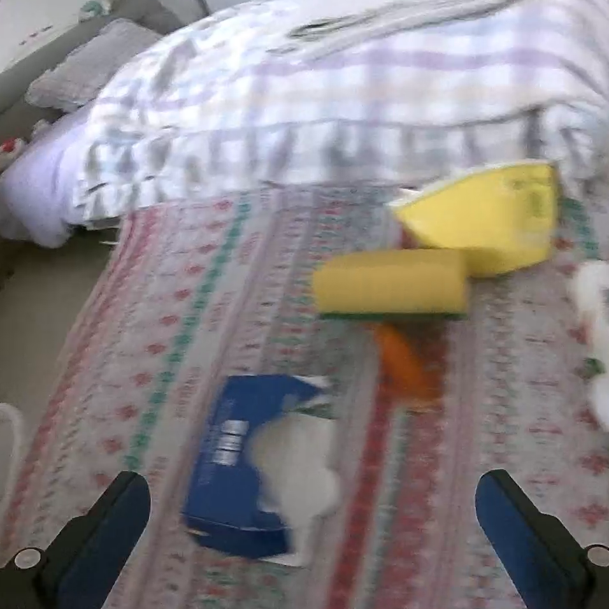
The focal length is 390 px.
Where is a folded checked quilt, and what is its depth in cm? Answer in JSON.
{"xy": [344, 99], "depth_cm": 25.0}
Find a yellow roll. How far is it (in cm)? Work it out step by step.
Location: (392, 290)
Opposite edges: (311, 287), (469, 280)
Apparent size = sqrt((469 - 311)^2 + (287 - 280)^2) = 158 px
Physical size ≈ 8.8 cm
Depth = focal length * physical size / apparent size = 390 * 8.8 / 158 = 21.7 cm
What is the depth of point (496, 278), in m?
0.248
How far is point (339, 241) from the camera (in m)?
0.308
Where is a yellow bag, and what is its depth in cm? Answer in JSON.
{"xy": [490, 220], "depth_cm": 21.9}
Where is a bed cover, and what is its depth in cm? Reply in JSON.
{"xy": [450, 573], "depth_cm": 16.4}
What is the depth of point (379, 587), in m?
0.170
